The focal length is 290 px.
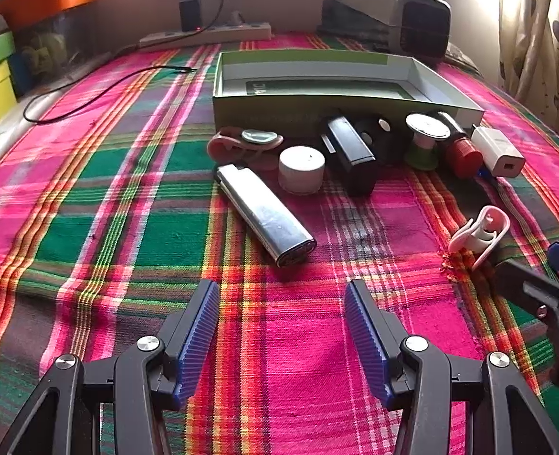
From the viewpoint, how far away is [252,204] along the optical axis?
0.504ft

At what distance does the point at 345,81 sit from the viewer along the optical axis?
0.306m

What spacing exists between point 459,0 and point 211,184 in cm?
78.5

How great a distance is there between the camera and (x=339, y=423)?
0.299 feet

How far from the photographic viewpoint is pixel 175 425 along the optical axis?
0.289 ft

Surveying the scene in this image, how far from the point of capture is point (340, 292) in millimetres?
131

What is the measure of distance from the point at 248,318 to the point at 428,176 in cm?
16.1

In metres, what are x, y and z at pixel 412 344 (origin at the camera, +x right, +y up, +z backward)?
(0.038, -0.034, -0.074)

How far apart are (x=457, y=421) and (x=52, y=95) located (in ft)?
1.889

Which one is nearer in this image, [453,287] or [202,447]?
[202,447]

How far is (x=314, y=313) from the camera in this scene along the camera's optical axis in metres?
0.124

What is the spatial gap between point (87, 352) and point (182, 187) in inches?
4.50

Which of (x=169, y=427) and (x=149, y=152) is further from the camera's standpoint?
(x=149, y=152)

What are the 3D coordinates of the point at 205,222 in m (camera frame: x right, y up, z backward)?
(-0.041, 0.003, -0.159)

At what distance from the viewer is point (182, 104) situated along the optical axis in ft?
0.865

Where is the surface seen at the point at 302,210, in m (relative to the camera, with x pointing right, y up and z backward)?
(0.013, 0.010, -0.166)

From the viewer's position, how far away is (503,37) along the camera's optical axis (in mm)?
426

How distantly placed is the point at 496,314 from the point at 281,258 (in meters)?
0.117

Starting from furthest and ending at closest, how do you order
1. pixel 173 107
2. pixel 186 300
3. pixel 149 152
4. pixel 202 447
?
1. pixel 173 107
2. pixel 149 152
3. pixel 186 300
4. pixel 202 447

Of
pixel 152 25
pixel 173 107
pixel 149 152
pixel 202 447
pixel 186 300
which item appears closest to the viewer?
pixel 202 447

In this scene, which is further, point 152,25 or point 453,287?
point 152,25

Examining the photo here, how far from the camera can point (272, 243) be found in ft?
0.452

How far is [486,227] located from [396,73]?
0.871 ft
